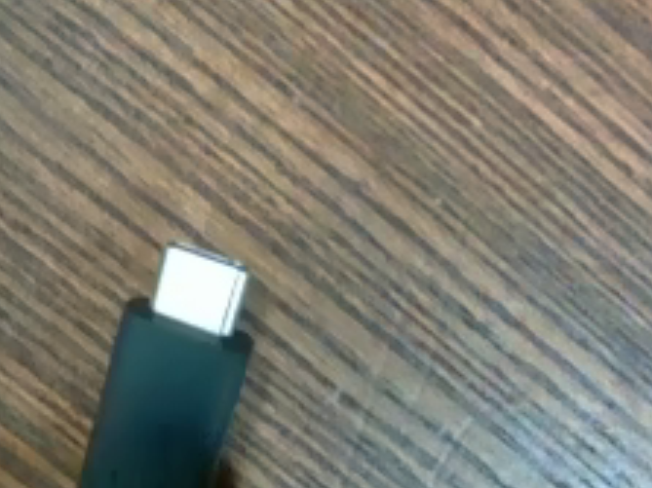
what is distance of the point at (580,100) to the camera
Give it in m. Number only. 0.099
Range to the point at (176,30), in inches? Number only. 3.5
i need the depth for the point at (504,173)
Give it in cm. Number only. 9.9
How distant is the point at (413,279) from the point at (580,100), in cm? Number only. 2.3
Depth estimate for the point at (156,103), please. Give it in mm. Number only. 90
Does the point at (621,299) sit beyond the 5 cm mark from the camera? Yes
